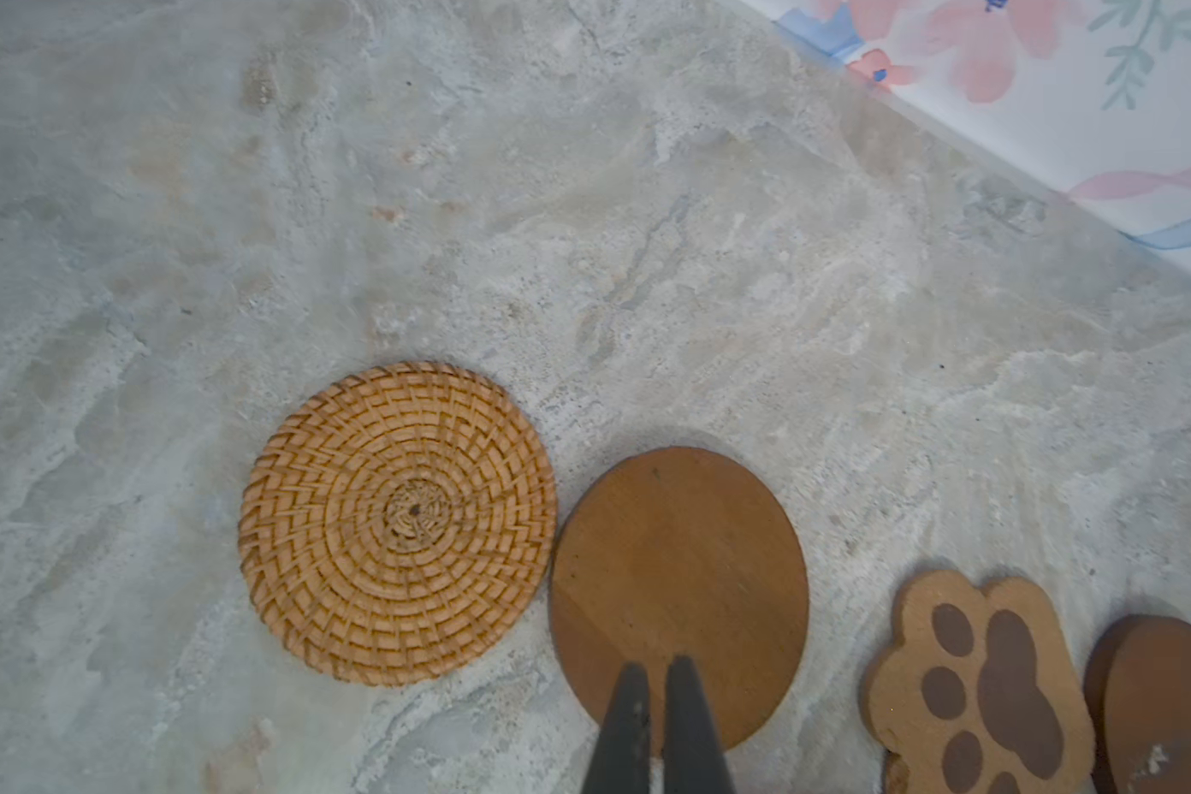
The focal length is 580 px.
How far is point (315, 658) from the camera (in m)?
0.190
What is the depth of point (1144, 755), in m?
0.270
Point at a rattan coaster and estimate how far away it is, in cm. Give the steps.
Location: (400, 494)
Opposite edges: (321, 391), (473, 657)
Apparent span = sqrt((473 - 321)**2 + (657 - 391)**2) = 306 px
Physical span ~ 10.4 cm
Depth = focal length * physical span / apparent span = 580 * 10.4 / 306 = 19.7 cm
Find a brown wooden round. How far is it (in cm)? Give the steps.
Location: (680, 573)
Opposite edges: (550, 609), (807, 590)
Apparent span = sqrt((807 - 550)**2 + (609 - 590)**2) = 258 px
Physical span ~ 10.6 cm
Depth = focal length * physical span / apparent span = 580 * 10.6 / 258 = 23.8 cm
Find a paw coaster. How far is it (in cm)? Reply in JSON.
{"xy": [977, 712], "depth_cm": 25.6}
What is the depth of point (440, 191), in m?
0.245
